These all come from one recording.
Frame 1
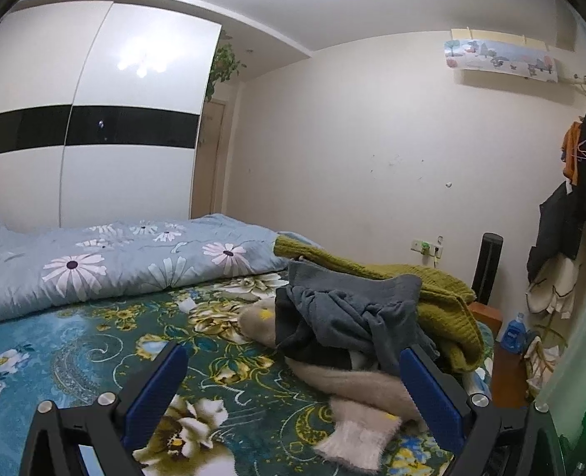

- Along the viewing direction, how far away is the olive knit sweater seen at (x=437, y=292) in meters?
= 0.323
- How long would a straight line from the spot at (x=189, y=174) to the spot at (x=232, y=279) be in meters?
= 1.200
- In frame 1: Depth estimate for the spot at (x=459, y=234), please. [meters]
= 1.522
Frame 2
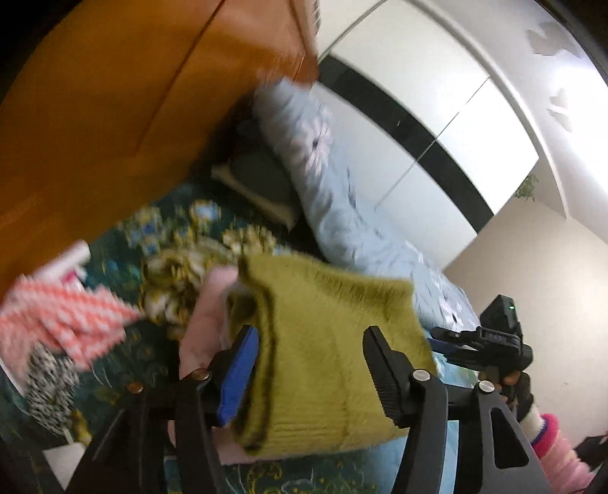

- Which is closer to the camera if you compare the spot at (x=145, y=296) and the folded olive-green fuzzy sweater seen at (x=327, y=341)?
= folded olive-green fuzzy sweater seen at (x=327, y=341)
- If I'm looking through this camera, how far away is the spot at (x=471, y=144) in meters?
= 1.327
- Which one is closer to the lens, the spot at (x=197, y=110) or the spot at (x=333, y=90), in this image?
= spot at (x=197, y=110)
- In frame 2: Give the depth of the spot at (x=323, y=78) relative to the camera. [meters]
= 1.188
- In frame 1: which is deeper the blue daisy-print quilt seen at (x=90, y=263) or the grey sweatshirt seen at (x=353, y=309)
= blue daisy-print quilt
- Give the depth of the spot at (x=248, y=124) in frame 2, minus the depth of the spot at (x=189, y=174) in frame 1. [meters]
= -1.138
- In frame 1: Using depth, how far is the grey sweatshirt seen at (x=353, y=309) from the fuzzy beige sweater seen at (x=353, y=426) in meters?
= 0.147
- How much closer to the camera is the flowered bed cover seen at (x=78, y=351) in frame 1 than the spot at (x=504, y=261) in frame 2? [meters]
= 1.883
